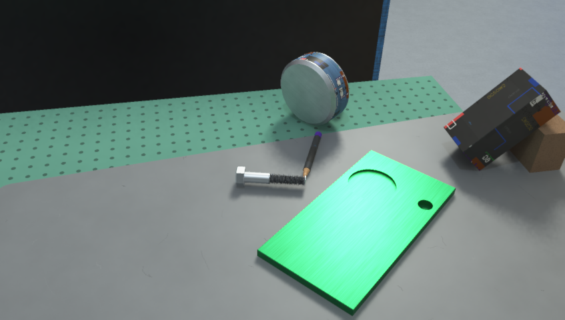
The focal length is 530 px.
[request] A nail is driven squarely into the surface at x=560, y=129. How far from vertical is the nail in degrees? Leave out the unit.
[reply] 1
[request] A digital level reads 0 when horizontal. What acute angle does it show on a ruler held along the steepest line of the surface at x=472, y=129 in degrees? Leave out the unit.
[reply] 44
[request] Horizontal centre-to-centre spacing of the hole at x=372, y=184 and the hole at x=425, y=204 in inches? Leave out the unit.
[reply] 2.3
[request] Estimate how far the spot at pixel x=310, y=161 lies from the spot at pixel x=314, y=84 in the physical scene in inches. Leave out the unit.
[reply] 3.7
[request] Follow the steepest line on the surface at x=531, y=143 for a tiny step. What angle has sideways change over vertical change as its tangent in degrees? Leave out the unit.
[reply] 0
